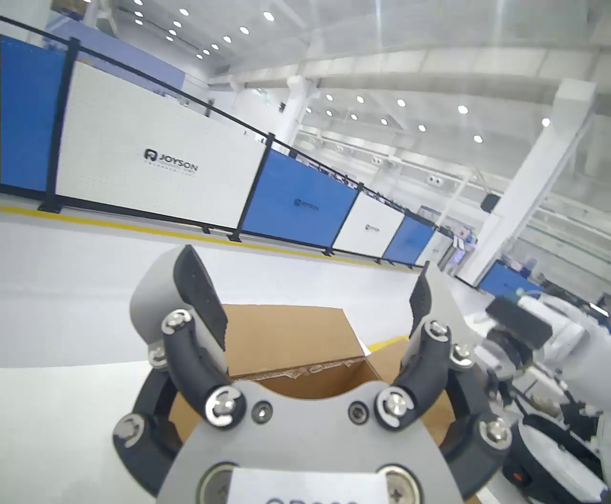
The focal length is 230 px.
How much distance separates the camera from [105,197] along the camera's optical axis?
1737 millimetres

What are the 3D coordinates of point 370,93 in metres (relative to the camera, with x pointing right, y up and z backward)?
(2.114, 5.744, -8.057)

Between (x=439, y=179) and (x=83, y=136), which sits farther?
(x=439, y=179)

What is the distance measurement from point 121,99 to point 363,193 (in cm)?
266.4

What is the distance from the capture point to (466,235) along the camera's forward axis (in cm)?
675.4

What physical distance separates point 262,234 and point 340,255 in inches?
58.68

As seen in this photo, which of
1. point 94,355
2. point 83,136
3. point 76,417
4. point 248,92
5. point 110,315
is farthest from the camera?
point 248,92

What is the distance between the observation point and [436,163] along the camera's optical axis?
7787 millimetres

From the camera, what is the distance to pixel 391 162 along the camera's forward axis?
8.495 metres

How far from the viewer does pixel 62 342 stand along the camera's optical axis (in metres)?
0.889

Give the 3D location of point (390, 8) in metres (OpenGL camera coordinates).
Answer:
(2.066, 6.410, -5.491)

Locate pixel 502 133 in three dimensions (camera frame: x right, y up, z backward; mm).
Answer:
(5861, 3628, -6596)

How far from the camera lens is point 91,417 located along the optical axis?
313mm

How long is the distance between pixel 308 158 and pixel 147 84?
153.9 cm

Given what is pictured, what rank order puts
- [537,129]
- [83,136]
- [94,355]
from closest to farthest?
[94,355], [83,136], [537,129]

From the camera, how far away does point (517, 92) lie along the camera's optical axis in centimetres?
540.0

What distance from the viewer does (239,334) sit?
356mm

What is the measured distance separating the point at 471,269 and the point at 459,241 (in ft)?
4.047

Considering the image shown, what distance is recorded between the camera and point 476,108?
642.8 cm

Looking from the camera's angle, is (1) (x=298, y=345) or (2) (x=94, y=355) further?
(2) (x=94, y=355)

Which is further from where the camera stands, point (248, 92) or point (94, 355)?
point (248, 92)

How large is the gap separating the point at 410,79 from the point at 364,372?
893.3 centimetres

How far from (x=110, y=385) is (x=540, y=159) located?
8.141 meters
